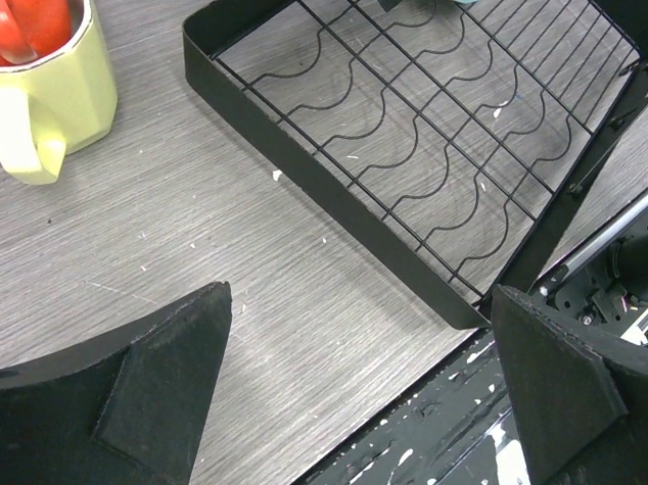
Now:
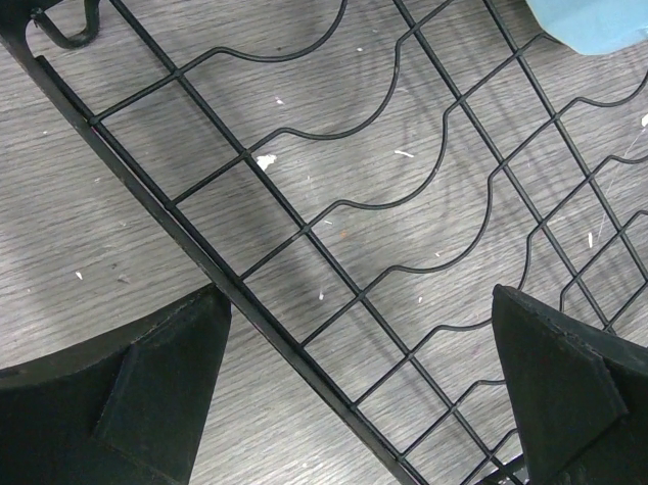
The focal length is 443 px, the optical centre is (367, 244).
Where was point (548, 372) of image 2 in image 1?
on the gripper
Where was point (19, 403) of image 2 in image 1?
on the gripper
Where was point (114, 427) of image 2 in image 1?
on the gripper
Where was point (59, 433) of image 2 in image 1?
on the gripper
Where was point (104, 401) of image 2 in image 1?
on the gripper
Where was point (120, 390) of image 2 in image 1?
on the gripper
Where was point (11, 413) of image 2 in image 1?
on the gripper
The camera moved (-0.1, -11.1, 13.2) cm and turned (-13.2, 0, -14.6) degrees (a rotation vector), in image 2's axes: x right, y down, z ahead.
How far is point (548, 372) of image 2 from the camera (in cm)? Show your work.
Same point in image 1: it moves with the camera, so can't triangulate
Estimated depth ≈ 10.4 cm
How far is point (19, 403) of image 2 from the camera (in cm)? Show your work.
Same point in image 1: it moves with the camera, so can't triangulate
Estimated depth ≈ 6.0 cm
